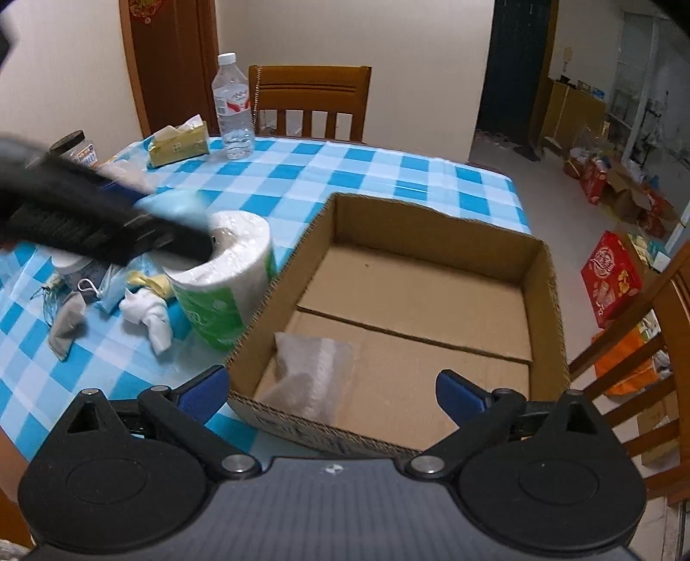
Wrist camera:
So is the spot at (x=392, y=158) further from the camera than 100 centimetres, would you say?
No
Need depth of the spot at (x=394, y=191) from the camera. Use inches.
20.0 inches from the camera.
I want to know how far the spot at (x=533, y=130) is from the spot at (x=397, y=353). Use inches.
Estimated: 155.2 inches.
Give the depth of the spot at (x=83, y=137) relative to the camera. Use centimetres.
Around 47.9 centimetres.
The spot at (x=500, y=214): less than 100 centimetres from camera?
Yes
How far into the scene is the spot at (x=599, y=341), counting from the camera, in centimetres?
Somewhere near 50.4 centimetres.
